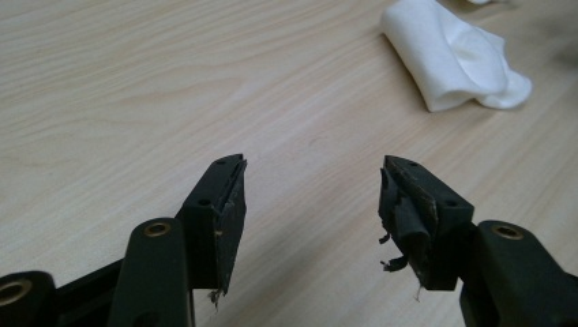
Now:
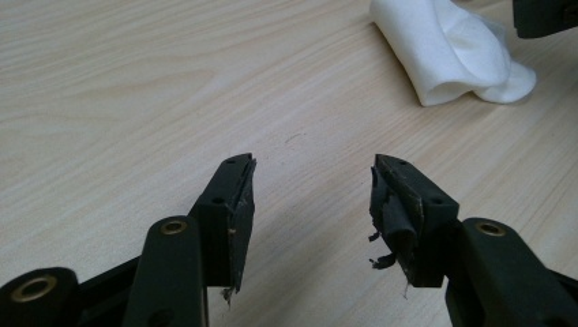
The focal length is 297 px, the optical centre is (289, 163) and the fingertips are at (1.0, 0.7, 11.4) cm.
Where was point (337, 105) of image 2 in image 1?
[352, 111]
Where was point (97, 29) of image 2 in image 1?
[132, 40]
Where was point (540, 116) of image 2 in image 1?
[535, 120]
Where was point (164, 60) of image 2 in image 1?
[195, 69]
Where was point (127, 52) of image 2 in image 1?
[161, 61]
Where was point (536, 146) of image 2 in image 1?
[532, 147]
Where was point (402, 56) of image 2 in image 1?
[411, 66]
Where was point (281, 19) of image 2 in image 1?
[299, 30]
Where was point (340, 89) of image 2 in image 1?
[355, 95]
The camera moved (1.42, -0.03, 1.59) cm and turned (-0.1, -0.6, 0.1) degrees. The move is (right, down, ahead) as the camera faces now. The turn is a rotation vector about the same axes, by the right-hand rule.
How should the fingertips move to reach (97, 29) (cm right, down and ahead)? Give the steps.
Match in image 1: (132, 40)
Lens distortion: small
With the camera's turn undone = (132, 40) rotated by (0.1, 0.6, -0.1) degrees = (136, 40)
Parallax in x = 136 - 97 = 39 px
Pixels from centre = 136 - 289 = -153 px
Depth = (focal length * move right - pixels from centre * move ahead) / parallax = (297 * 1.42 - (-153) * 1.59) / 39 = (421.74 - (-243.27)) / 39 = 665.01 / 39 = 17.1 cm
Right of the camera ~ -11.2 cm
Down from the camera ~ -7.8 cm
Offset = (right, down, depth) - fingertips = (-11.2, -7.8, 17.1) - (1.0, 0.7, 11.4) = (-12.2, -8.5, 5.7) cm
Would closing now pinch that exact spot? no
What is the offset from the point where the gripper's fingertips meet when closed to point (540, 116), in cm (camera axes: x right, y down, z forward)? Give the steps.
Match in image 1: (535, 120)
Lens distortion: small
With the camera's turn undone = (535, 120) rotated by (0.1, 0.6, -0.1) degrees = (540, 119)
Parallax in y = 119 - 116 = 3 px, too small to triangulate
Depth ~ 17.9 cm
Right of the camera ~ 15.3 cm
Down from the camera ~ -2.9 cm
Offset = (right, down, depth) - fingertips = (15.3, -2.9, 17.9) - (1.0, 0.7, 11.4) = (14.3, -3.6, 6.5) cm
Would closing now pinch that exact spot? no
